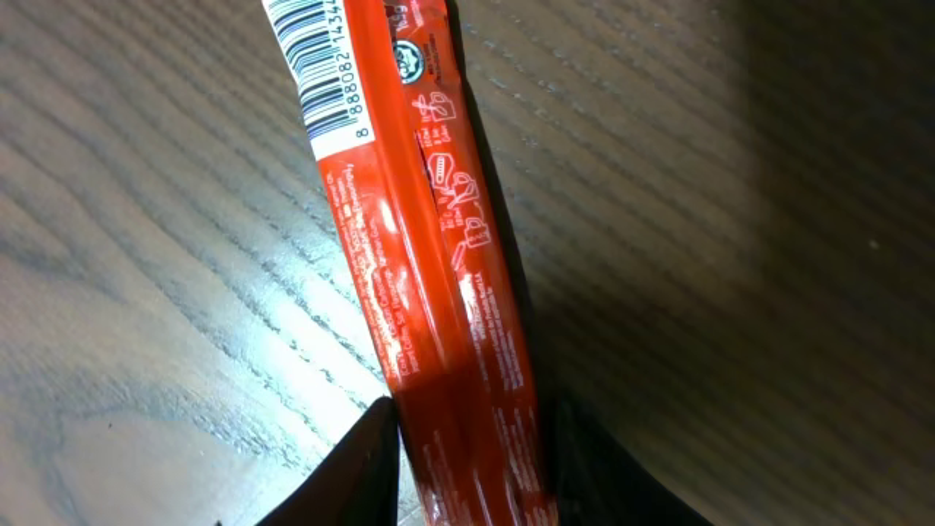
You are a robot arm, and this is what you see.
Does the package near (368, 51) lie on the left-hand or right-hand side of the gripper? left
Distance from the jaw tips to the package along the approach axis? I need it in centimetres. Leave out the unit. 2
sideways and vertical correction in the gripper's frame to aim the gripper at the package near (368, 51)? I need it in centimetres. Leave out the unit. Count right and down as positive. -2, -7
